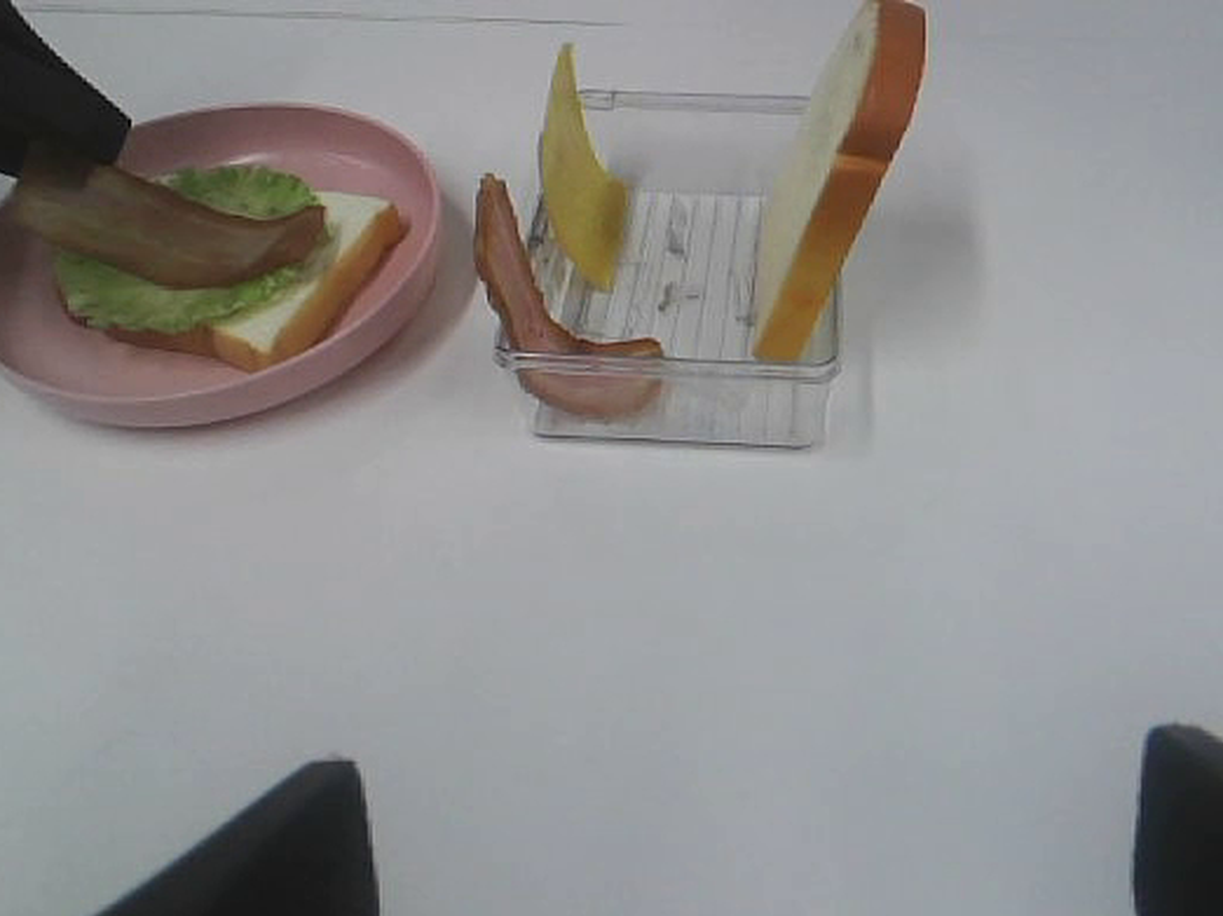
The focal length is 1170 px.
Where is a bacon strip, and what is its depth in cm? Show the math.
Position in the image: (104, 212)
Opposite edges: (153, 281), (171, 191)
Apparent size = sqrt((171 - 153)^2 + (281 - 191)^2) = 92 px
True size: about 3.8 cm
Depth = focal length * true size / apparent size = 1170 * 3.8 / 92 = 48.3 cm
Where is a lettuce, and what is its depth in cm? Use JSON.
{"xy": [104, 294], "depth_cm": 50.1}
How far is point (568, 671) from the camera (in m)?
0.409
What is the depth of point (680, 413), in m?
0.465
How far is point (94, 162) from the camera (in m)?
0.480
